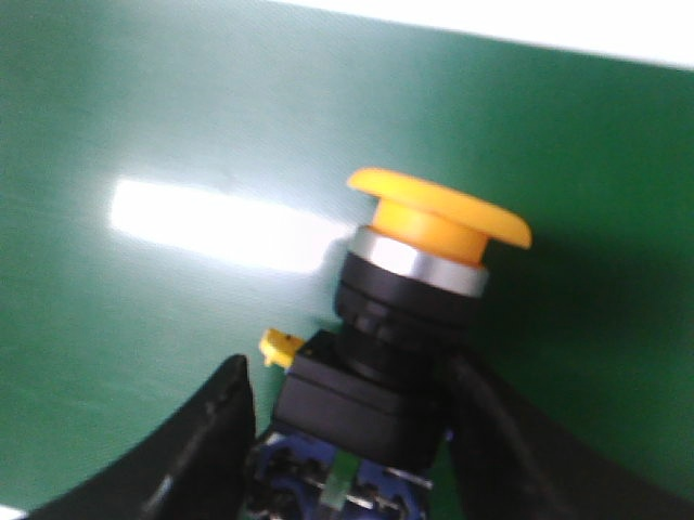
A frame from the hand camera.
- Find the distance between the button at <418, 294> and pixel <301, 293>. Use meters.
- approx 0.051 meters
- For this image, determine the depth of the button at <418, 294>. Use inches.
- Roughly 3.9 inches.
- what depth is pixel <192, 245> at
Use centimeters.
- Around 14.8 centimeters.
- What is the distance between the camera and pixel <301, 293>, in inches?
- The camera is 5.7 inches from pixel <301, 293>.
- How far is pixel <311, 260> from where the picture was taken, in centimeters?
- I'd say 14.4 centimeters.
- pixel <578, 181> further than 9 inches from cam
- No
